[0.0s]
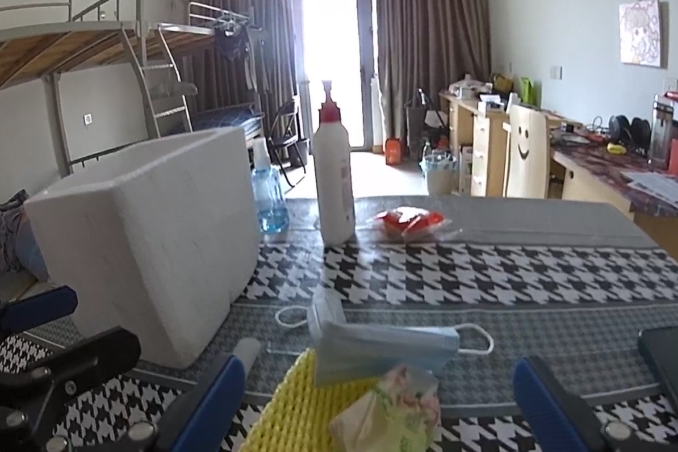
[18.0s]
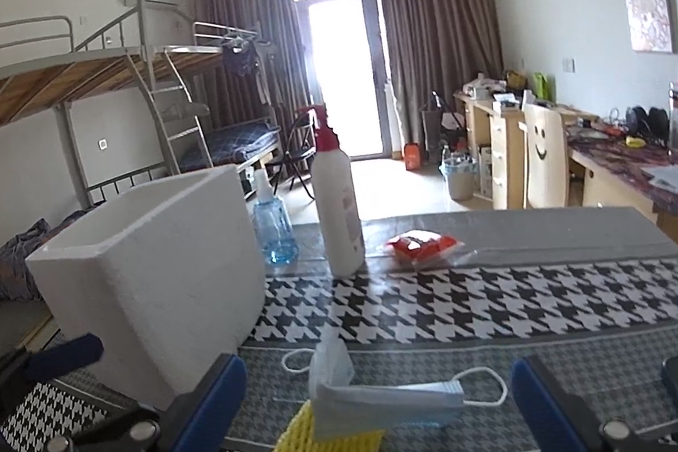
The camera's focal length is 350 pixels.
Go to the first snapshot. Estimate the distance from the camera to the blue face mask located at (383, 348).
The depth is 20.3 cm.
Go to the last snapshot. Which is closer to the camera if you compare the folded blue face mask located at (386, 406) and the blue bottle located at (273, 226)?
That would be the folded blue face mask.
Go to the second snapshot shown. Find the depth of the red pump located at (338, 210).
Estimated at 36.4 cm.
